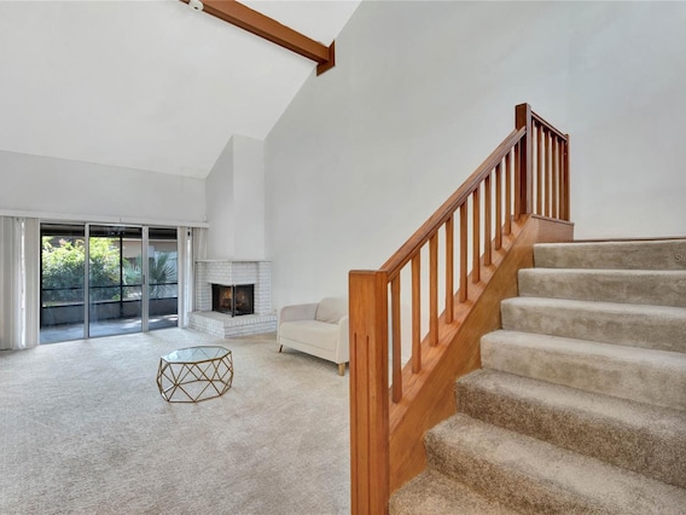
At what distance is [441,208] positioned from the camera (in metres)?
1.82

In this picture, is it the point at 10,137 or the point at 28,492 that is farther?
the point at 10,137

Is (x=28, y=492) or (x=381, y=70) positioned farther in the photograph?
(x=381, y=70)

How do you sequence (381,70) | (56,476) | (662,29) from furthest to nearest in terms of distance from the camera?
(381,70) → (662,29) → (56,476)

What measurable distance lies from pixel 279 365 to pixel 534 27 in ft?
14.1

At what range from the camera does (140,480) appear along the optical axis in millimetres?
2148

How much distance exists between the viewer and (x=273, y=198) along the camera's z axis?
21.4 feet

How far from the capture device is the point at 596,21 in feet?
10.2

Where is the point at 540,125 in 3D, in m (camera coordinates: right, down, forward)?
(1.45, -0.98, 2.79)

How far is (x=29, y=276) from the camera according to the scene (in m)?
5.34

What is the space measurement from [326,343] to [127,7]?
4.56 metres

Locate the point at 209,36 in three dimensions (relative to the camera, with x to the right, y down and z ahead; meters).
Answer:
(-1.80, -2.95, 4.94)

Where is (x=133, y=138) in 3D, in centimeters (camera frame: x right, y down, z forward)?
(-336, -190, 586)

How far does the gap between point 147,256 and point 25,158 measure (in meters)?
2.21

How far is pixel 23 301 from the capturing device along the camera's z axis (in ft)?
17.3

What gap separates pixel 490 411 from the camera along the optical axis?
1728mm

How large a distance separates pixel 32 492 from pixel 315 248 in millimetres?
4091

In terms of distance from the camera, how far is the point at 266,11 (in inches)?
193

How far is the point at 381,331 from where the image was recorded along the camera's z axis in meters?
1.47

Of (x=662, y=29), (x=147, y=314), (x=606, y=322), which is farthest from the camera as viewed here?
(x=147, y=314)

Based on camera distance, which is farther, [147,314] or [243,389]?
[147,314]

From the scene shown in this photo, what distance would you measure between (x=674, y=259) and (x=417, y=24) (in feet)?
12.0

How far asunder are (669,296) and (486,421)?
111 cm
